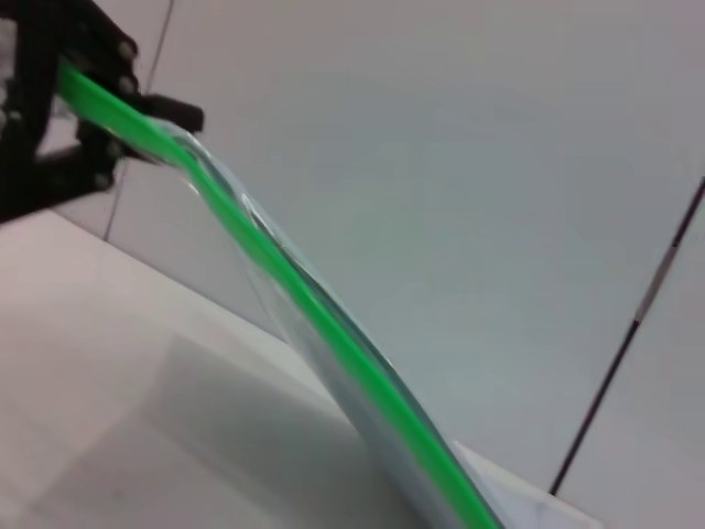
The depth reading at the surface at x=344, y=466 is 40.1 centimetres.
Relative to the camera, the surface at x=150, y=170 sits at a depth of 56.3 centimetres.
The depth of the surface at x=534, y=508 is 39.9 centimetres.
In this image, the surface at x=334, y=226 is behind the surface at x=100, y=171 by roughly 28.0 centimetres.
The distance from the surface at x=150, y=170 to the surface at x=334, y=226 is 18.6 centimetres.
